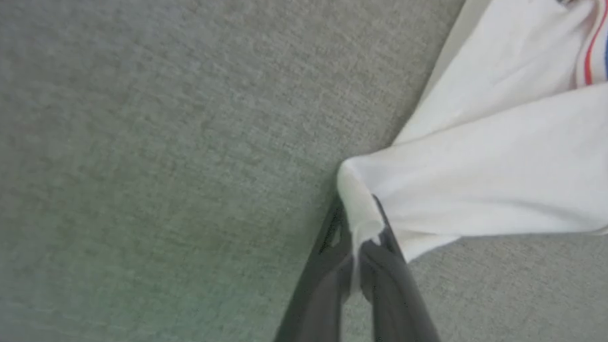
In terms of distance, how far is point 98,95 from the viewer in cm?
8.4

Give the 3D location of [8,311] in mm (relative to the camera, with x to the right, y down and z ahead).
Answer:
(-76, 36, 89)

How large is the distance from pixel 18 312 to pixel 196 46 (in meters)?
0.083

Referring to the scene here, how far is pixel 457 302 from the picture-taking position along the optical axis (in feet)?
0.437

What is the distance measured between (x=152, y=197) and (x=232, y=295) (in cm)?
3.7

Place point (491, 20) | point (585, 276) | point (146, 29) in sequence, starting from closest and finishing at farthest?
point (146, 29) → point (491, 20) → point (585, 276)

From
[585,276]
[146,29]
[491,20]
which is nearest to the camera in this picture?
[146,29]

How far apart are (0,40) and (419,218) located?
4.80 inches

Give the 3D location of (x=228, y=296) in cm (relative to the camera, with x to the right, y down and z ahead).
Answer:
(-2.3, 3.8, 10.2)

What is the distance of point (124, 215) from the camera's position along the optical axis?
0.090m

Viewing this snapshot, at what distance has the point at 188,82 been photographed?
0.288 ft

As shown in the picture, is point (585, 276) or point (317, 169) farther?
point (585, 276)

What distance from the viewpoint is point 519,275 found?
0.140 meters

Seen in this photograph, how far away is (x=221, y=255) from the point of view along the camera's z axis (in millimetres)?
99

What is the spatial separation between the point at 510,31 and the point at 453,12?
2.3cm

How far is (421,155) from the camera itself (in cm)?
10.8

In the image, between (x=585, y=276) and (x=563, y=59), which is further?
(x=585, y=276)

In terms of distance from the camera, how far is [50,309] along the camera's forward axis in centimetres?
9.2

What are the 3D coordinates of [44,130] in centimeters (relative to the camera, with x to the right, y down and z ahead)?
(-6.0, -1.0, 8.3)

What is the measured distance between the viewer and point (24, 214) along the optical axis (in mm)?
86

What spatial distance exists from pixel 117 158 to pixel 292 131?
45mm

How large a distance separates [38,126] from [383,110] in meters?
0.090

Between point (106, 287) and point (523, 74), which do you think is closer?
point (106, 287)
